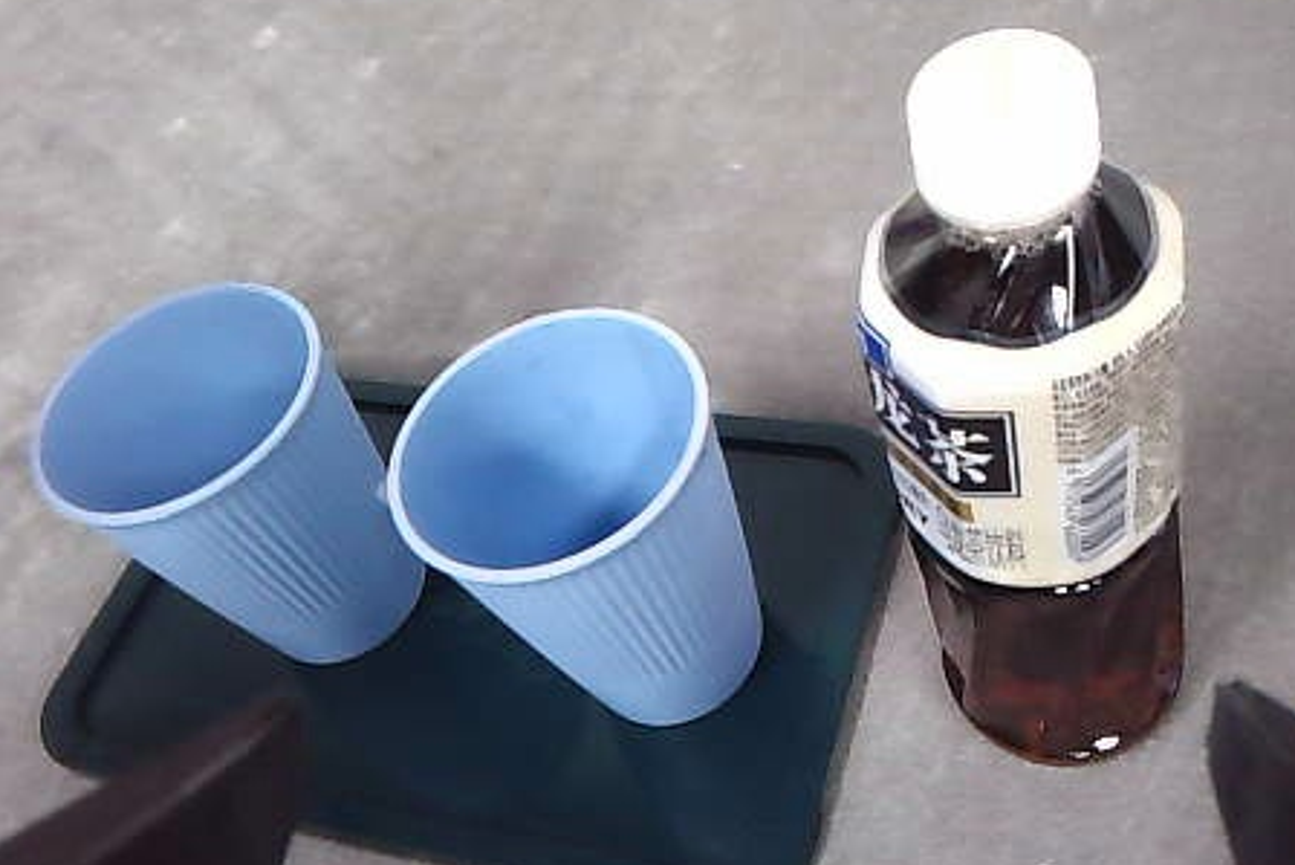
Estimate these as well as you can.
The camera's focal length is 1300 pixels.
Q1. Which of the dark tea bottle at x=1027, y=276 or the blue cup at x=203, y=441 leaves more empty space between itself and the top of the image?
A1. the blue cup

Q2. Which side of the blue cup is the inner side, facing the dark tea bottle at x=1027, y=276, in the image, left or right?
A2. right

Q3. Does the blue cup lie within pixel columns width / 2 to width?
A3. no

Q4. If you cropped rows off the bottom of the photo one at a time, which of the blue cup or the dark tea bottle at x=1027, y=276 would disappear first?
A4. the blue cup

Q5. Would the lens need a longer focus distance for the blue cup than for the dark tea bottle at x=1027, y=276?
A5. yes

